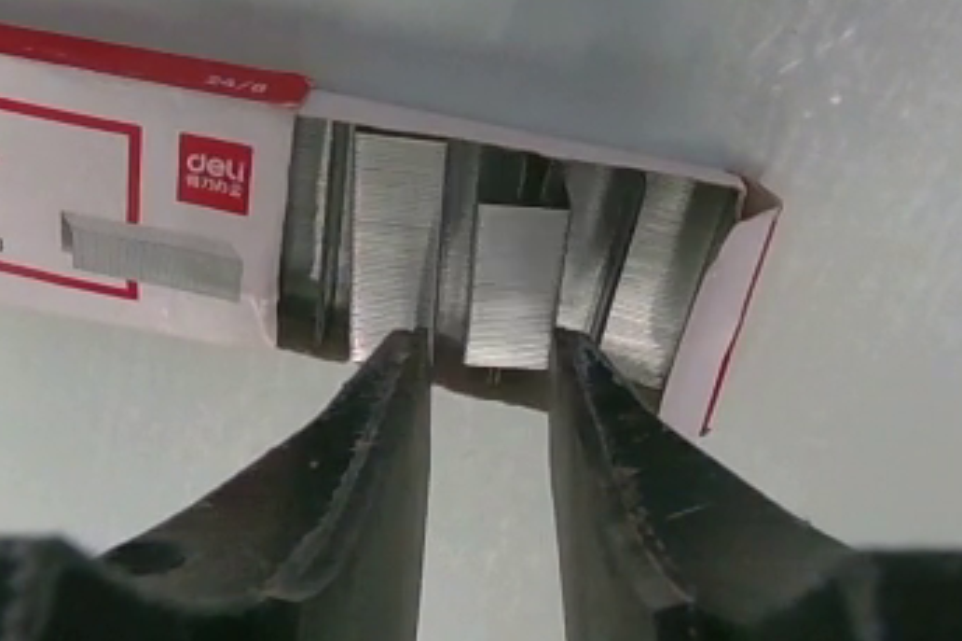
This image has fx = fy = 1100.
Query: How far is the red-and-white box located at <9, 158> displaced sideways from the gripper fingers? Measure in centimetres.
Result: left by 6 centimetres
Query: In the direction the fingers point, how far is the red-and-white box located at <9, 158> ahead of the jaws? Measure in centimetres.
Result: 2 centimetres
